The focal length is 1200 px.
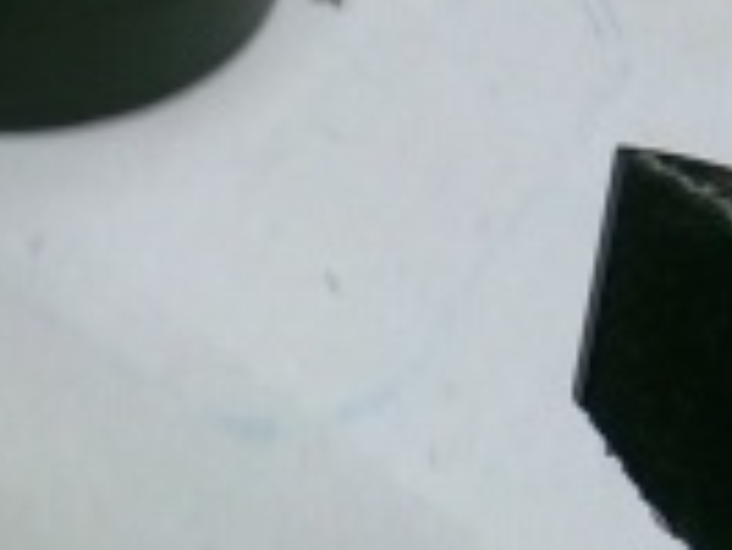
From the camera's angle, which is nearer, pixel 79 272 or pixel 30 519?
pixel 30 519

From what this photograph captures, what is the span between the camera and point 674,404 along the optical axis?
108mm

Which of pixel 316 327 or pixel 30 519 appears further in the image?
pixel 316 327

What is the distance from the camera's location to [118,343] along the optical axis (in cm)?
22.5

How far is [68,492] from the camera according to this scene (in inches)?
7.98

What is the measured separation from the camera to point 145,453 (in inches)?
8.32

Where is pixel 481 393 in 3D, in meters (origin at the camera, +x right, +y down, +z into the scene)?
(0.020, 0.023, 0.239)

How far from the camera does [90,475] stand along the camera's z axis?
0.206m

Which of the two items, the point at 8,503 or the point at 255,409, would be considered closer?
the point at 8,503

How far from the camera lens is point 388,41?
0.302 m

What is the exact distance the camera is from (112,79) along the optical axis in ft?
0.832

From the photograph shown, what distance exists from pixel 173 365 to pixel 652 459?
12.9 cm

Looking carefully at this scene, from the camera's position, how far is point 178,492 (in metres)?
0.208

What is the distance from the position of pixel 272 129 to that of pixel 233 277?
4.6cm

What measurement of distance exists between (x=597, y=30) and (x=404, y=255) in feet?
0.325

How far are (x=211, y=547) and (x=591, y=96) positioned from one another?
15.5cm

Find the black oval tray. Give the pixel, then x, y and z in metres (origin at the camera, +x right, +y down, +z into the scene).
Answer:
(118,46), at (-0.052, -0.048, 0.246)

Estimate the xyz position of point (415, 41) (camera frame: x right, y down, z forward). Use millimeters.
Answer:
(10, -57, 304)
